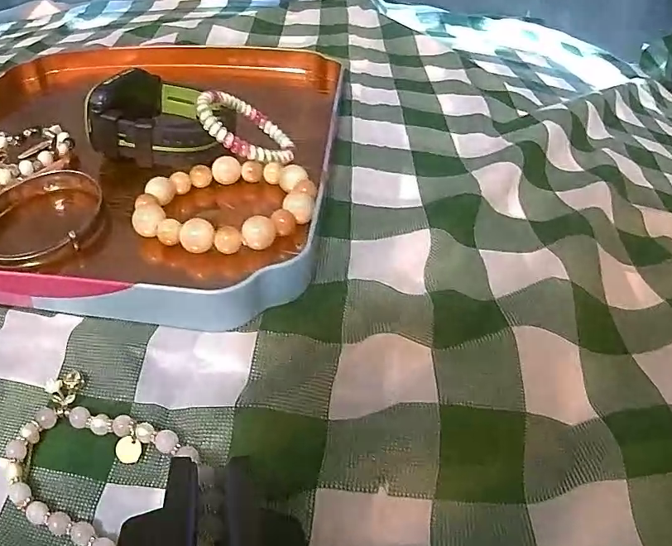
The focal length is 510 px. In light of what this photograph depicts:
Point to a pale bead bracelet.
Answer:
(48, 500)

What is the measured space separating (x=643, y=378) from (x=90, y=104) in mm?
257

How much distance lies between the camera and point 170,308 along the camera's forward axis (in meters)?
0.150

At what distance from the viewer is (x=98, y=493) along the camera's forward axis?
112 mm

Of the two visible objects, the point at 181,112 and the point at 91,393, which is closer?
the point at 91,393

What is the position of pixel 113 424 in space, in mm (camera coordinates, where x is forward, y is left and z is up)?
(127, 61, -42)

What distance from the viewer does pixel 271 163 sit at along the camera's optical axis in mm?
220

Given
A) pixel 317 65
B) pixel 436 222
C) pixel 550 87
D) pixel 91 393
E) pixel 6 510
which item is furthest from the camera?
pixel 550 87

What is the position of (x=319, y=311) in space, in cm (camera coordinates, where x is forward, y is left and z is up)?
(16.5, 0.5, -1.2)

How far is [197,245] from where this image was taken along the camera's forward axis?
0.179m

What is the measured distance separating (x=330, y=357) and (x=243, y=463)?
0.162 ft

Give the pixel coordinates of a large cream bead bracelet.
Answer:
(222,211)

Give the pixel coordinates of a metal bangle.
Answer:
[40,227]

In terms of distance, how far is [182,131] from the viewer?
217 mm

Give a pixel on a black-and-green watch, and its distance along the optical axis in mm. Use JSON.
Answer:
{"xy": [131, 120], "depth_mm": 217}

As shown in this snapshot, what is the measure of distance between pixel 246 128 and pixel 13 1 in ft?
1.715

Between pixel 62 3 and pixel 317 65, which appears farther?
pixel 62 3

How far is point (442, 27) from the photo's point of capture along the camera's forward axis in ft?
1.512

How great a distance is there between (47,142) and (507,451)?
259 mm

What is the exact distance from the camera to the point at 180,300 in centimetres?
14.7

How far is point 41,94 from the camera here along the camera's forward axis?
32.1 centimetres
